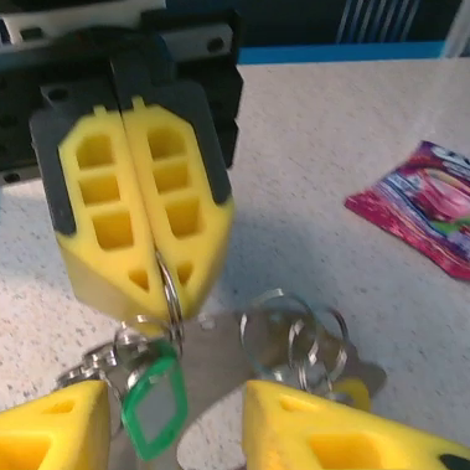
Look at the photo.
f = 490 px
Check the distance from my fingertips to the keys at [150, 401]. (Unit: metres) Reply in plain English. Around 0.031 m, I'd say.
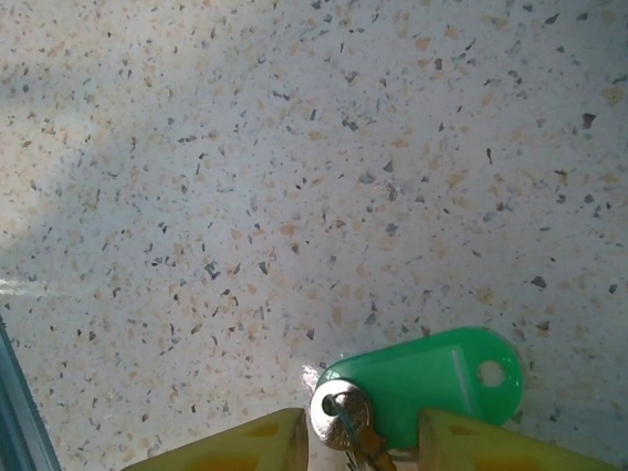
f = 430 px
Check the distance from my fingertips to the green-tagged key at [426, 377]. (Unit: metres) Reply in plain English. Around 0.018 m, I'd say.
